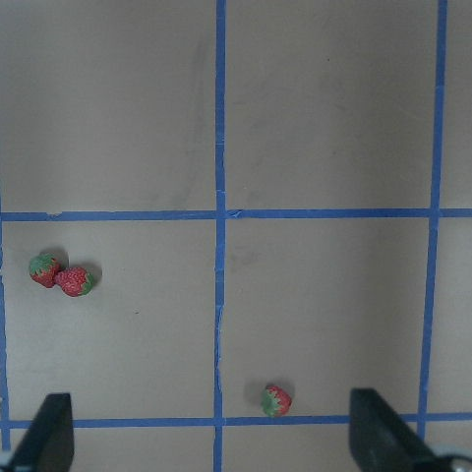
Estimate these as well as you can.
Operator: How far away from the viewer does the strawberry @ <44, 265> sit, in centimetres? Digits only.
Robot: 47.2
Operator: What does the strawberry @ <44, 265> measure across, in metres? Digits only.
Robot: 0.028
